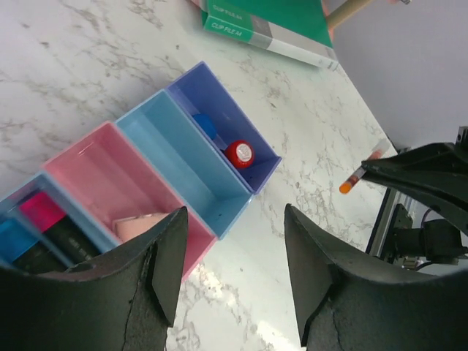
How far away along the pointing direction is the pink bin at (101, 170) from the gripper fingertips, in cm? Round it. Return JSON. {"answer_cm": 13}
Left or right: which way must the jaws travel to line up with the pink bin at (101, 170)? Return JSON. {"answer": "left"}
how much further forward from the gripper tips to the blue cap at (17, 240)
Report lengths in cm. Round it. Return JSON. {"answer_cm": 4}
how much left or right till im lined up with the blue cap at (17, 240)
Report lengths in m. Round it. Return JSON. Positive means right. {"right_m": -0.20}
